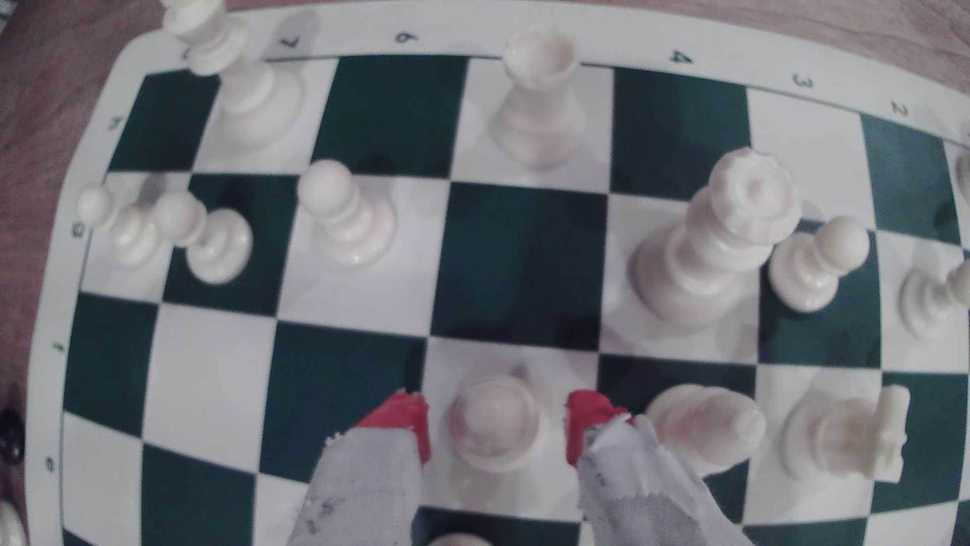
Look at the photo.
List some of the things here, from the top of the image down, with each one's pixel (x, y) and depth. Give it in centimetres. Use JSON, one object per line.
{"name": "white chess knight", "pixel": [261, 101], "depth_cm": 14.0}
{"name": "white chess pawn", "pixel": [541, 122], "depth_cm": 13.2}
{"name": "white chess knight", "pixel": [749, 203], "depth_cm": 8.8}
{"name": "white chess pawn", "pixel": [354, 227], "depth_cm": 13.2}
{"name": "white chess pawn", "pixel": [135, 237], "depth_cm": 13.7}
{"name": "white chess pawn", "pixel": [219, 243], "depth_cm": 13.4}
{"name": "white chess pawn", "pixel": [805, 270], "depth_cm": 12.7}
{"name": "white chess pawn", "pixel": [926, 303], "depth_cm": 12.4}
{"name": "green white chessboard", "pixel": [166, 406], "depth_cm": 13.3}
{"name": "white chess pawn", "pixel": [497, 424], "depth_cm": 11.8}
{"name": "white chess pawn", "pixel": [710, 429], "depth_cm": 9.4}
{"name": "white chess pawn", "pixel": [824, 437], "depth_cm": 11.0}

